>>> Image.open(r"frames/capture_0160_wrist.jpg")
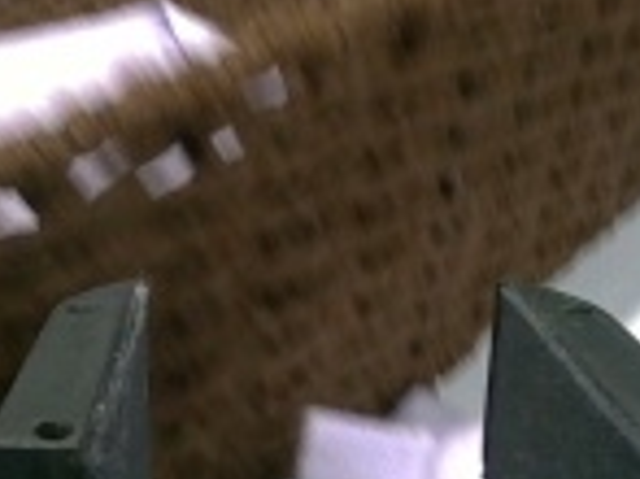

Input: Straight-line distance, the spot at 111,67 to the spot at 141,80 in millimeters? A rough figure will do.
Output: around 171mm
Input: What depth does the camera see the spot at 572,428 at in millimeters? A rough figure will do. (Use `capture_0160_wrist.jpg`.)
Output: around 86mm
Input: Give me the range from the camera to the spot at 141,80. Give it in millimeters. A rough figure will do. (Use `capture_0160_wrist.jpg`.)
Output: around 123mm
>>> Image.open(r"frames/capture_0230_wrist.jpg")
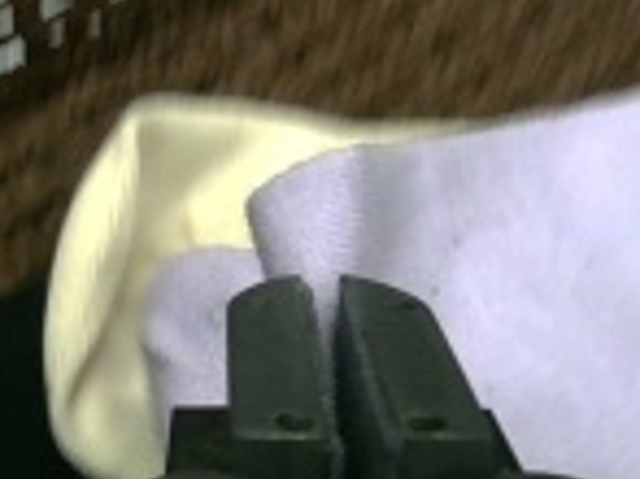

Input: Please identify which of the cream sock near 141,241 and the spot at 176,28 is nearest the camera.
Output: the cream sock near 141,241
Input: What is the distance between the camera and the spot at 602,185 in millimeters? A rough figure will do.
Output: around 167mm
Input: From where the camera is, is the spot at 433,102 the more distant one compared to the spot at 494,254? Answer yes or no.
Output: yes
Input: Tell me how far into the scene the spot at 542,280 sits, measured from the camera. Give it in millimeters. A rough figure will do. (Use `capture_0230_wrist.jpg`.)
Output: around 157mm
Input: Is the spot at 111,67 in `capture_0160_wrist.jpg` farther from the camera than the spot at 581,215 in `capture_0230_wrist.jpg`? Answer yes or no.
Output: yes
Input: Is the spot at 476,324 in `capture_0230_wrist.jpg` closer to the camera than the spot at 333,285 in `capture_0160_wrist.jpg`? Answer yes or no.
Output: yes
